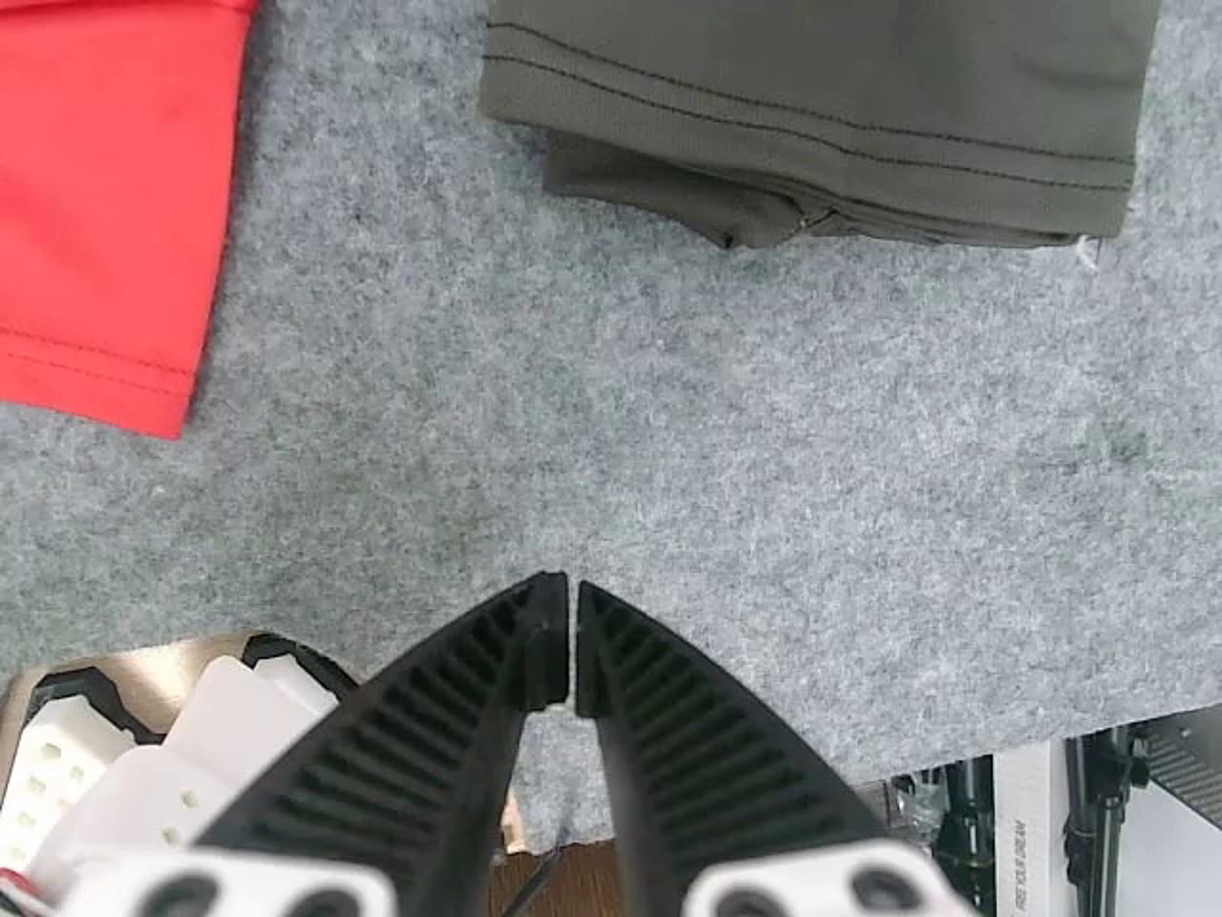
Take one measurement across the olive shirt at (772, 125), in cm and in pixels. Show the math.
Physical span ≈ 14.2 cm
Endpoints: (526, 125), (1137, 125)
Apparent span = 1137 − 526 = 611 px
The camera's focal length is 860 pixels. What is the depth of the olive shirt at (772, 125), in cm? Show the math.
Depth = focal length × physical span ÷ apparent span = 860 × 14.2 ÷ 611 = 20.0 cm
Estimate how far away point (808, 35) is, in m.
0.202
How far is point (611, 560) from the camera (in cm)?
25.2
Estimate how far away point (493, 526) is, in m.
0.244
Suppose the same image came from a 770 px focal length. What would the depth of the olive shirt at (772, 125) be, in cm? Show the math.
Depth = focal length × physical span ÷ apparent span = 770 × 14.2 ÷ 611 = 17.9 cm
